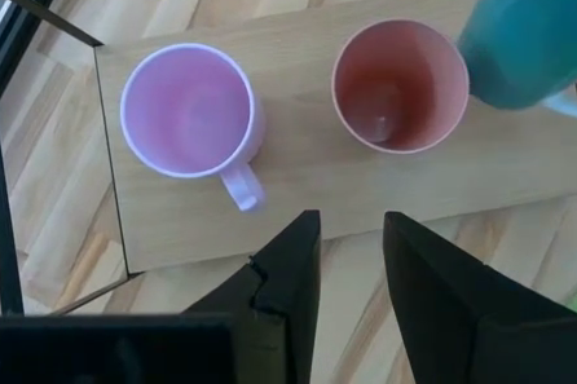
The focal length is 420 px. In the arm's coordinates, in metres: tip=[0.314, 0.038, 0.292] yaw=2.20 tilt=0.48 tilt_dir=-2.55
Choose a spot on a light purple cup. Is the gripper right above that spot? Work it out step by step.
Light purple cup: pixel (189, 113)
Going straight down, the gripper lands at: (322, 215)
Offset right in the image: about -0.113 m
Offset up in the image: about 0.087 m
Image right, in the arm's axes = (cos(yaw), sin(yaw)) = (cos(2.20), sin(2.20)) = (-0.589, 0.808)
Image up, in the arm's axes = (-sin(yaw), cos(yaw)) = (-0.808, -0.589)
Move = offset right * image right + offset up * image up = -0.113 * (-0.589, 0.808) + 0.087 * (-0.808, -0.589) = (-0.004, -0.143) m
New position = tip + move = (0.314, 0.038) + (-0.004, -0.143) = (0.310, -0.105) m
Distance to move = sqrt((-0.004)^2 + (-0.143)^2) = 0.143 m
Lined up (within 0.02 m)? 0.143 >= 0.02, so no
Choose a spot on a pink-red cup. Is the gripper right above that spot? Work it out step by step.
Pink-red cup: pixel (401, 84)
Going straight down, the gripper lands at: (322, 215)
Offset right in the image: about 0.064 m
Offset up in the image: about 0.107 m
Image right, in the arm's axes = (cos(yaw), sin(yaw)) = (cos(2.20), sin(2.20)) = (-0.589, 0.808)
Image up, in the arm's axes = (-sin(yaw), cos(yaw)) = (-0.808, -0.589)
Move = offset right * image right + offset up * image up = 0.064 * (-0.589, 0.808) + 0.107 * (-0.808, -0.589) = (-0.124, -0.011) m
New position = tip + move = (0.314, 0.038) + (-0.124, -0.011) = (0.190, 0.027) m
Distance to move = sqrt((-0.124)^2 + (-0.011)^2) = 0.124 m
Lined up (within 0.02 m)? 0.124 >= 0.02, so no
